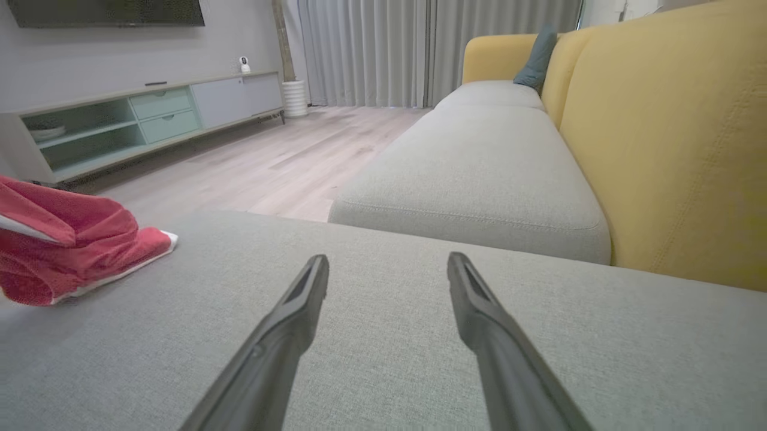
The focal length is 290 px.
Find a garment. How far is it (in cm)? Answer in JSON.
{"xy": [71, 240], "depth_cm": 31.5}
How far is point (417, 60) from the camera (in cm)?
332.0
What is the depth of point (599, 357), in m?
0.237
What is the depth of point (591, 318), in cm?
27.2
